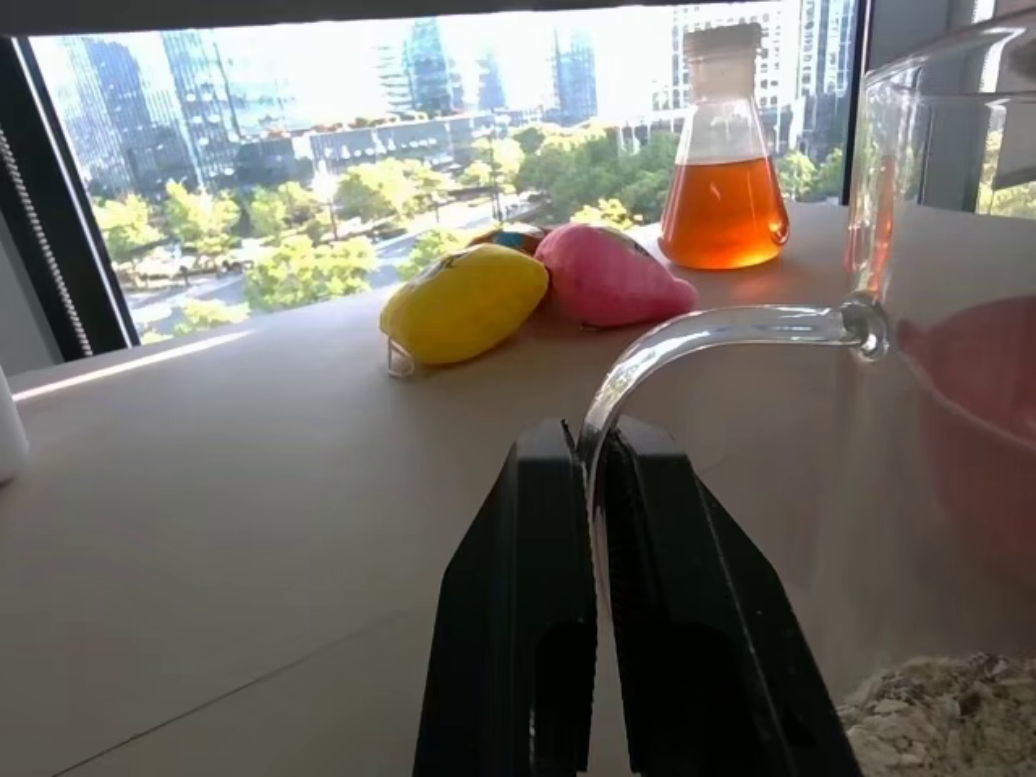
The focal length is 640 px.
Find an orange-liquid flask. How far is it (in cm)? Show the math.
Position in the image: (724, 219)
Endpoints: (695, 32), (729, 268)
Span in the image = sqrt((729 - 695)**2 + (268 - 32)**2) = 238 px
Real span ~ 17.3 cm
Depth = focal length * real span / span in the image = 640 * 17.3 / 238 = 46.5 cm
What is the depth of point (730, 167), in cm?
47.0
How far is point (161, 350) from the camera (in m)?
0.46
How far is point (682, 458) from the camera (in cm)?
7.9
